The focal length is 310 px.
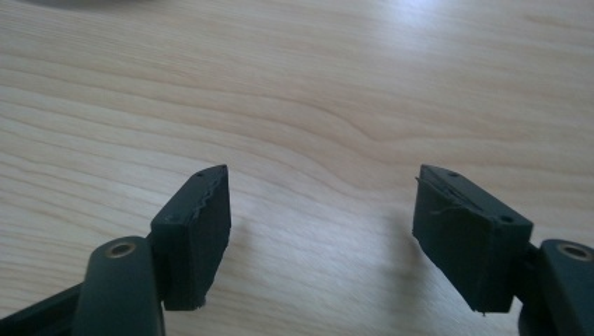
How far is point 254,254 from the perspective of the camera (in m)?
0.109

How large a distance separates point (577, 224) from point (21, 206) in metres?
0.213

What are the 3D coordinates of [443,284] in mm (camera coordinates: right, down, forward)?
(50, 40, 102)

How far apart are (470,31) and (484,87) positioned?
0.139ft

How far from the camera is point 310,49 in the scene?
0.534 feet

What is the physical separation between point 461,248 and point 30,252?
0.142m

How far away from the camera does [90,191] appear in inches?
4.83

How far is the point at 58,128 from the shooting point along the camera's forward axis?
0.459ft

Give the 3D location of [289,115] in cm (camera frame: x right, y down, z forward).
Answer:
(-0.3, -2.4, 14.0)

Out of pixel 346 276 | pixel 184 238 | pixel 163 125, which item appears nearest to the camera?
pixel 184 238

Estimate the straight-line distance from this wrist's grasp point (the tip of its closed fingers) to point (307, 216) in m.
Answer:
0.013

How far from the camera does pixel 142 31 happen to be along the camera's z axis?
175mm

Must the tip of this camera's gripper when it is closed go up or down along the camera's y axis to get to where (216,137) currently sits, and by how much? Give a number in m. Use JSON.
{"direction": "up", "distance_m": 0.020}

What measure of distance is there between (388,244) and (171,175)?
9.0cm

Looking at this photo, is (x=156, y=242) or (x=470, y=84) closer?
(x=156, y=242)

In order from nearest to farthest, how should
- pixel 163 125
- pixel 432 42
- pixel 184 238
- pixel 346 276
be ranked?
pixel 184 238 → pixel 346 276 → pixel 163 125 → pixel 432 42

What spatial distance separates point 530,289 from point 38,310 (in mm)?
96

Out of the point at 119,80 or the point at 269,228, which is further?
the point at 119,80

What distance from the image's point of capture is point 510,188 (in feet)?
0.394

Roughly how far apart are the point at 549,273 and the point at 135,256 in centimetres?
8.0

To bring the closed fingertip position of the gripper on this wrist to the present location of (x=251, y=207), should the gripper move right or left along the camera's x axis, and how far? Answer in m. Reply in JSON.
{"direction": "left", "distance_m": 0.026}

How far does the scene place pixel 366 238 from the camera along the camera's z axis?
0.364 feet

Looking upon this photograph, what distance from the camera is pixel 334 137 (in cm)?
13.4

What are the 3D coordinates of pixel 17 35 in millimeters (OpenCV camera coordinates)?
(-162, -77, 176)

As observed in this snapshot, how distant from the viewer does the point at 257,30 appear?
0.567 feet

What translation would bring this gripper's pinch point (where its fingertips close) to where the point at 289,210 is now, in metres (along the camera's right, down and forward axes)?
(-0.012, 0.010, 0.004)
